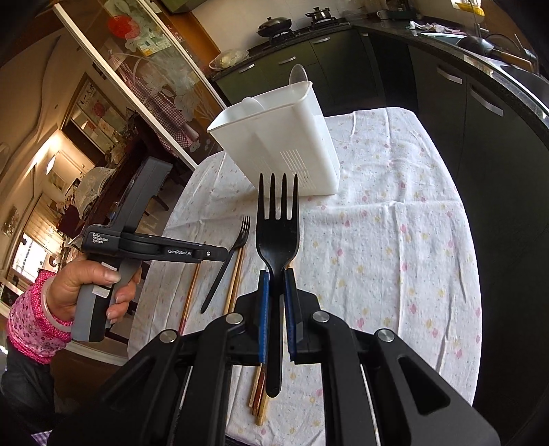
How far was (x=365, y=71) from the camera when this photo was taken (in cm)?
127.4

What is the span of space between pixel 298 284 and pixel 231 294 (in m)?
0.101

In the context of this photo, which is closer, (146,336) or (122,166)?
(146,336)

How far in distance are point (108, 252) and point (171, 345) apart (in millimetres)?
144

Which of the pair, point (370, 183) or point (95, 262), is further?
point (370, 183)

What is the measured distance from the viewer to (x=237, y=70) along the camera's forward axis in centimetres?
139.8

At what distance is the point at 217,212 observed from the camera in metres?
0.414

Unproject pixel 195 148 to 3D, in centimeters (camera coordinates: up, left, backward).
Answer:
(52.1, 51.3, -128.1)

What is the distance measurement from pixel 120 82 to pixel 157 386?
1300mm

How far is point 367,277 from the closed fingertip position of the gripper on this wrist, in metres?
0.142

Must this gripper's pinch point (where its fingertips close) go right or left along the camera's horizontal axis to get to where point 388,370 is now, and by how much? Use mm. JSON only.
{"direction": "right", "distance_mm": 36}

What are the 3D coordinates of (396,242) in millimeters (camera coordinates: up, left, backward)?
(-19, -148, -223)

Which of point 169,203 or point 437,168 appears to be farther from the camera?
point 169,203

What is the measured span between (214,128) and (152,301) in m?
0.354

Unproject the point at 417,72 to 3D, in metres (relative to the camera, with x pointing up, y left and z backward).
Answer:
(0.639, -0.600, -0.542)

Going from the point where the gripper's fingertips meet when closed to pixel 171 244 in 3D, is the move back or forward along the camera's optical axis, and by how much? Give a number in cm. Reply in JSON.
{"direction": "forward", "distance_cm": 5.3}

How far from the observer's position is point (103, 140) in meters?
2.781

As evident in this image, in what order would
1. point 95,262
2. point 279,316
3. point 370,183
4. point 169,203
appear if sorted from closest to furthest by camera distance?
1. point 279,316
2. point 95,262
3. point 370,183
4. point 169,203

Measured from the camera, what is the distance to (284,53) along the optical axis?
1.248 meters

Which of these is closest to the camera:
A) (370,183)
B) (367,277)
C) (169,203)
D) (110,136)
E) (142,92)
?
(367,277)

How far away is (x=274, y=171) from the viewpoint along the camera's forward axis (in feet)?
0.965

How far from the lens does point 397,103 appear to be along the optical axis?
1.005 metres

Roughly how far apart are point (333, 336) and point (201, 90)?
1.844 m

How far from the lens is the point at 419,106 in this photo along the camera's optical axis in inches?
27.16

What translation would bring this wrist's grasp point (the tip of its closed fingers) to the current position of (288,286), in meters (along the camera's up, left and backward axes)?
(0.007, -0.007, 0.027)

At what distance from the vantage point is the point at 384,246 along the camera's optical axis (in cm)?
22.9

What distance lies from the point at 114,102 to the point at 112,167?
146.2 cm
